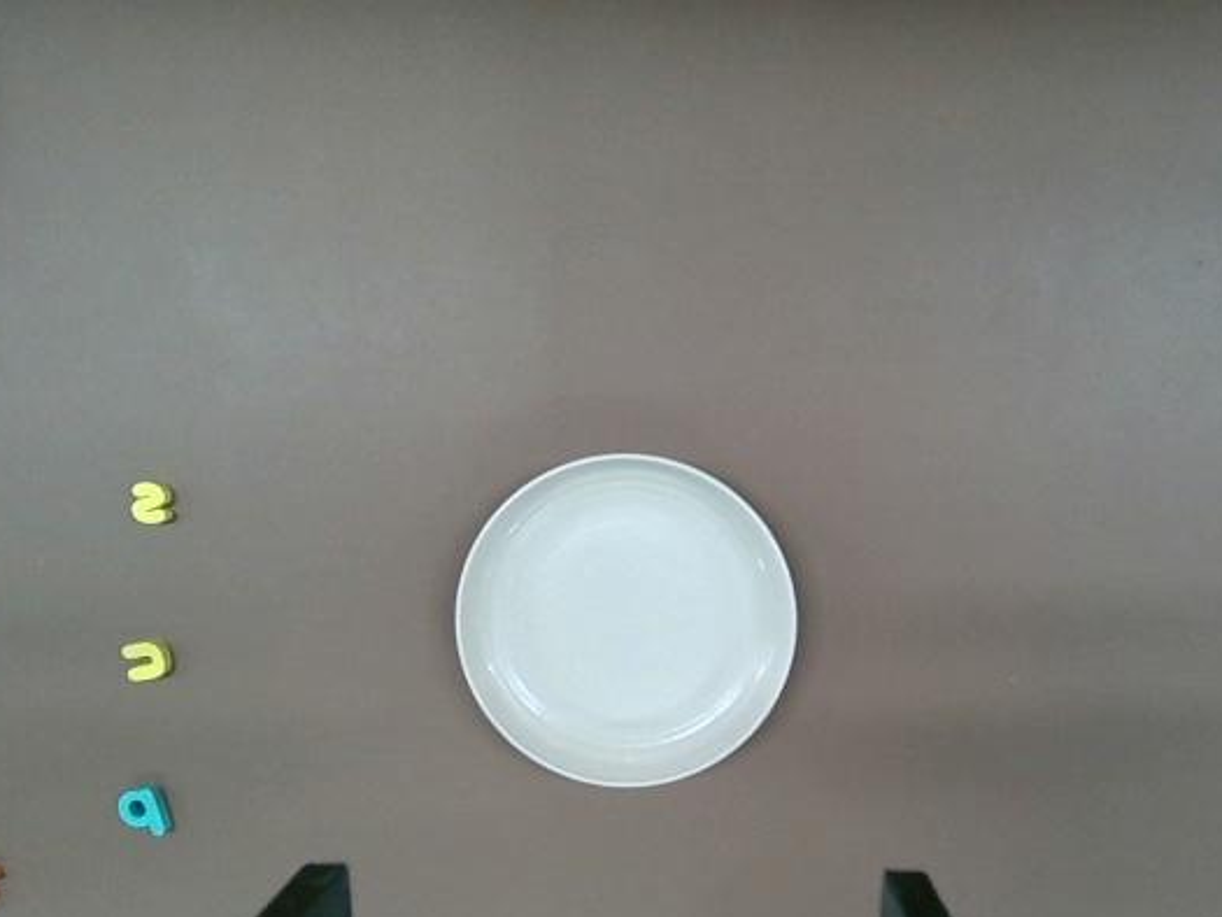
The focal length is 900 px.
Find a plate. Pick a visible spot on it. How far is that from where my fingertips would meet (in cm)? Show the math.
Where the fingertips would meet: at (623, 890), depth ≈ 16.4 cm
Plate: at (627, 599), depth ≈ 54.1 cm
Forward = object depth - fingertip depth = 54.1 - 16.4 = 37.7 cm
Right of the fingertips ≈ -2.3 cm
Down from the fingertips ≈ -3.8 cm
Distance = sqrt(forward^2 + right^2 + down^2) = sqrt(37.7^2 + (-2.3)^2 + (-3.8)^2) = 38.0 cm
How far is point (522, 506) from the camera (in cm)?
51.9
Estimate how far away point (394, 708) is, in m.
0.558
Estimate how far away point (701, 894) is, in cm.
57.4
